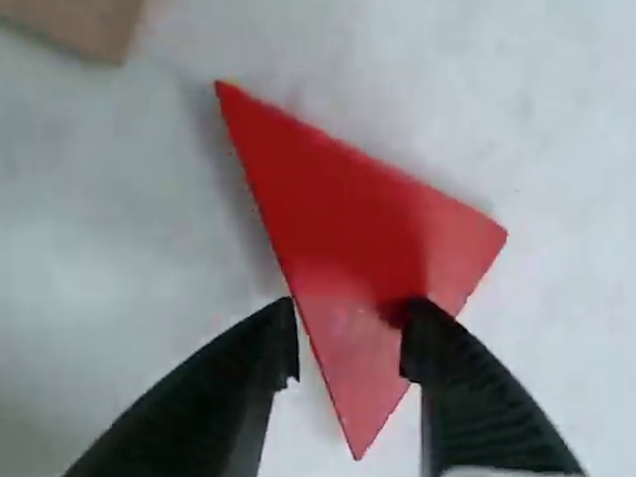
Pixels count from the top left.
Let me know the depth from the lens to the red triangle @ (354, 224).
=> It's about 5.0 inches away.
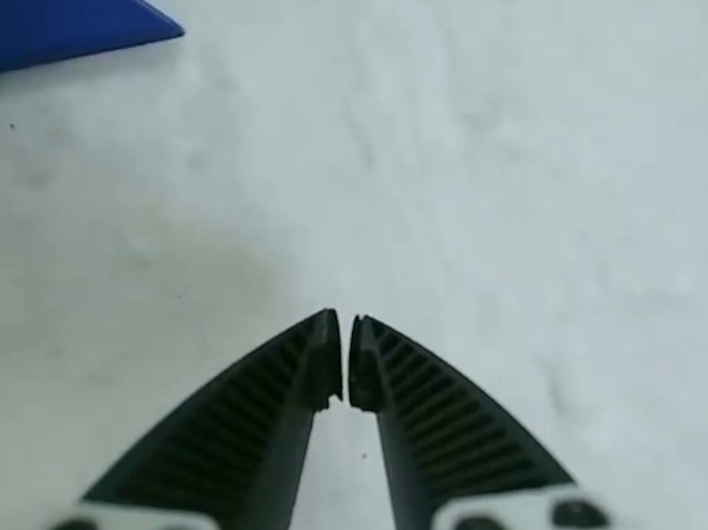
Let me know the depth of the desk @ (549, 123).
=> It's about 6.1 inches away.
